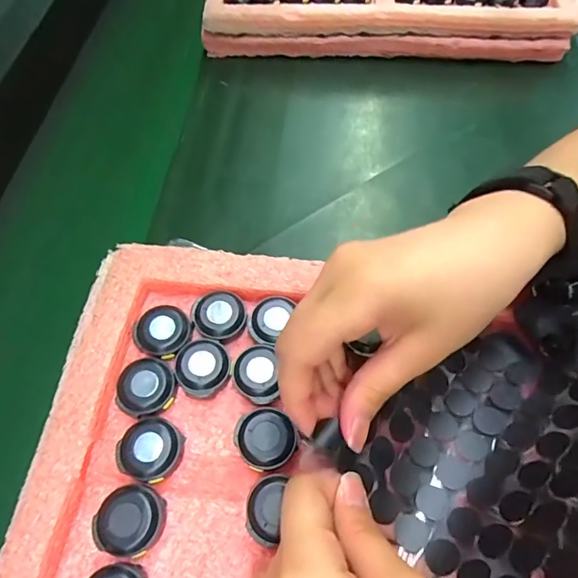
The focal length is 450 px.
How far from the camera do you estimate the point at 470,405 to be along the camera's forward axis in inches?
8.68

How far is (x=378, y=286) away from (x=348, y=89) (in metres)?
0.382

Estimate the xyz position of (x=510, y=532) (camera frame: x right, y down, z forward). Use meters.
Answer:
(0.084, 0.092, 0.171)

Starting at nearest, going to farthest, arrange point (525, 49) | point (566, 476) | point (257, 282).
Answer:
point (566, 476), point (257, 282), point (525, 49)

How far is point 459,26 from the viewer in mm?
448

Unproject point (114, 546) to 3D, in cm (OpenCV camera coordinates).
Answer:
(-7.7, 11.4, 20.0)

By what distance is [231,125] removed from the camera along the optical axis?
0.439 metres

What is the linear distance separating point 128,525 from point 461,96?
0.460 meters

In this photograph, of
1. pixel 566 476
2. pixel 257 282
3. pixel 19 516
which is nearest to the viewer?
pixel 566 476

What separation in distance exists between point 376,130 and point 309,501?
368mm

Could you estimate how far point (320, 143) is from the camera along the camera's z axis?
0.440 metres

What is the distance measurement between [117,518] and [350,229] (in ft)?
0.894

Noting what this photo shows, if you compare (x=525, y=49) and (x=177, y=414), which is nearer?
(x=177, y=414)

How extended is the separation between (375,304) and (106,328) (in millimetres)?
156

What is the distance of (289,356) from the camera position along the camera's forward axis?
0.566ft

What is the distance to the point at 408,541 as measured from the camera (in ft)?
0.618

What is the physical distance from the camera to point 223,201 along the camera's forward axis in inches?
15.86

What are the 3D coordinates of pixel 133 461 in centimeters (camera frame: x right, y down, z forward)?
(-7.4, 8.2, 21.5)

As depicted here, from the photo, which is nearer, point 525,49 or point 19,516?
point 19,516

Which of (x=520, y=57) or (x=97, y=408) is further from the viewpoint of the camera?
(x=520, y=57)

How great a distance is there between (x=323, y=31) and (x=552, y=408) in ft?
1.379

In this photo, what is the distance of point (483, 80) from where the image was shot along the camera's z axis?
1.522 feet

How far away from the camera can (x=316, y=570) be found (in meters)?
0.141
